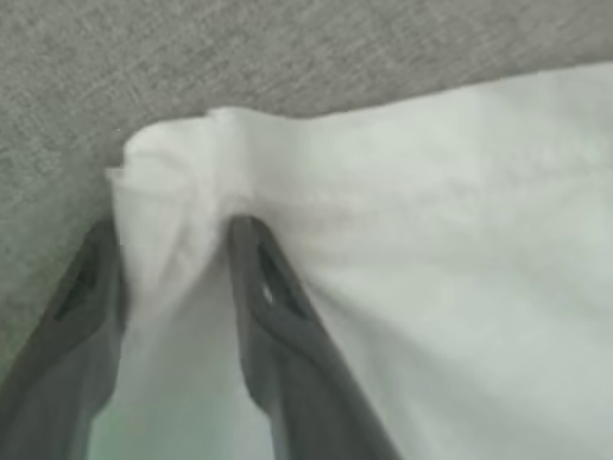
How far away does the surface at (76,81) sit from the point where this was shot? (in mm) About 79 millimetres.
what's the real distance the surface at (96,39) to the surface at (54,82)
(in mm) About 9 millimetres.
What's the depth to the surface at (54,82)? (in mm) About 78 millimetres.
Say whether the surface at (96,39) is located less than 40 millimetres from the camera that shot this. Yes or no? No.
